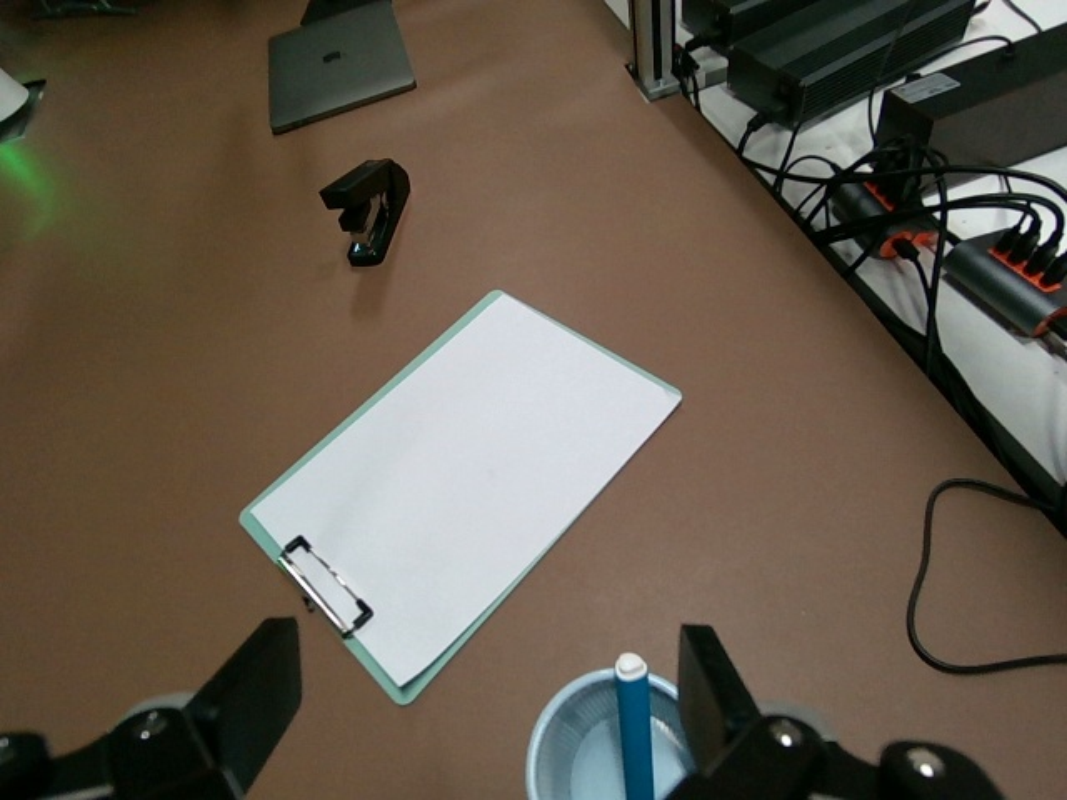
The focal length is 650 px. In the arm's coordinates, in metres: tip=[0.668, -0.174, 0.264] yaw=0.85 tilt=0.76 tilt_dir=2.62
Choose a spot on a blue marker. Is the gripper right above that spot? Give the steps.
Blue marker: at (632, 727)
Spot straight below the gripper: (598, 762)
Offset right in the image ≈ 0.024 m
Offset up in the image ≈ 0.006 m
Image right, in the arm's axes = (cos(yaw), sin(yaw)) = (cos(0.85), sin(0.85)) = (0.660, 0.751)
Image up, in the arm's axes = (-sin(yaw), cos(yaw)) = (-0.751, 0.660)
Move = offset right * image right + offset up * image up = 0.024 * (0.660, 0.751) + 0.006 * (-0.751, 0.660) = (0.011, 0.022) m
New position = tip + move = (0.668, -0.174) + (0.011, 0.022) = (0.679, -0.152) m
Distance to move = sqrt(0.011^2 + 0.022^2) = 0.025 m
Lined up (within 0.02 m)? 0.025 >= 0.02, so no
